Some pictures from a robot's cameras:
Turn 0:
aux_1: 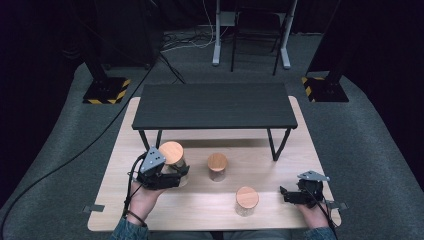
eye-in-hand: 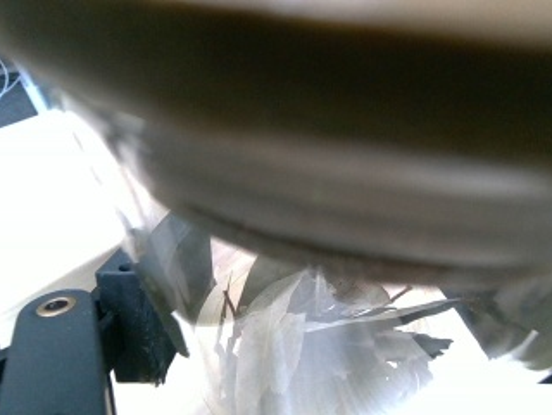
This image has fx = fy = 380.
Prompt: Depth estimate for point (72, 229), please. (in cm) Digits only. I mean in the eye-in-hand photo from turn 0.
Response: 32.8

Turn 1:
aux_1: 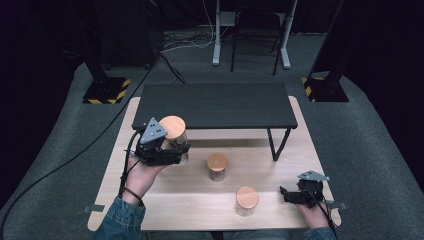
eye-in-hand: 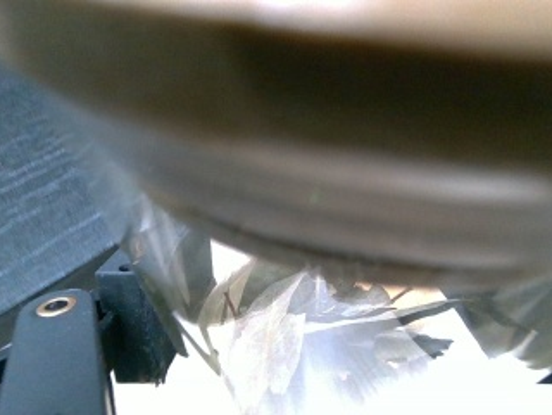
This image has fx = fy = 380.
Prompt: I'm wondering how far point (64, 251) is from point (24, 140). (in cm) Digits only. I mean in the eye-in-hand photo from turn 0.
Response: 19.1

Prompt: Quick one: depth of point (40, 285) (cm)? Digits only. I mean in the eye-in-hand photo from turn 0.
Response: 28.8

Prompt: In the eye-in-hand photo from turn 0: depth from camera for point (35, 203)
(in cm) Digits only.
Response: 35.3

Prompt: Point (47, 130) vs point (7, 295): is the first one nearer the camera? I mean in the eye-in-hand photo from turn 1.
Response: no

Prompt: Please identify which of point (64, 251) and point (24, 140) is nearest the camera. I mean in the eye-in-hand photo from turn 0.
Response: point (64, 251)

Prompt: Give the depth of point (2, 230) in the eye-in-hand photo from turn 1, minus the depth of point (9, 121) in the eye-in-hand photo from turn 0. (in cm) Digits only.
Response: -145.8

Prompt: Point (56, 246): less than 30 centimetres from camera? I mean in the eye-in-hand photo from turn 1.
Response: yes

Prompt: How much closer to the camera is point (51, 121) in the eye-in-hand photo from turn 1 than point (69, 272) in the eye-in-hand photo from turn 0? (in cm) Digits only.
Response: 10.1

